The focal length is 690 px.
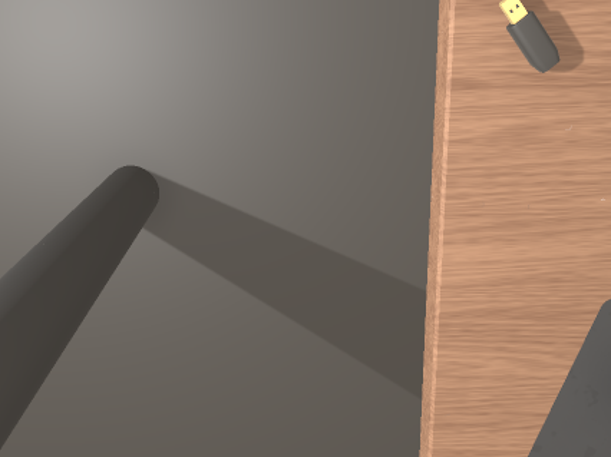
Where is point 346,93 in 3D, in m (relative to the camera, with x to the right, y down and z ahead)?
(0.064, -0.212, 1.126)

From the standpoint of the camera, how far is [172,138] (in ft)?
3.719

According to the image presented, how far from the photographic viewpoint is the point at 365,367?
1265 mm

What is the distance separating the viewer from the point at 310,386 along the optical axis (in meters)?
1.272

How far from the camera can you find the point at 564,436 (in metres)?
0.442

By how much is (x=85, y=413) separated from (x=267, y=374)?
35.7 centimetres

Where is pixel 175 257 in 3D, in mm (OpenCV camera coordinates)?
(-225, 50, 1190)

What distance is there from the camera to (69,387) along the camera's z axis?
1253 millimetres

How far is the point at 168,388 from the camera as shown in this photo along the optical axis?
4.140 feet

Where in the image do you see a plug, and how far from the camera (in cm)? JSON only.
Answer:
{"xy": [529, 35], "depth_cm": 36.1}

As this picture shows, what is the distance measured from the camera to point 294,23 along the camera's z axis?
1.094m

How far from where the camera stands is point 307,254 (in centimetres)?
119.9
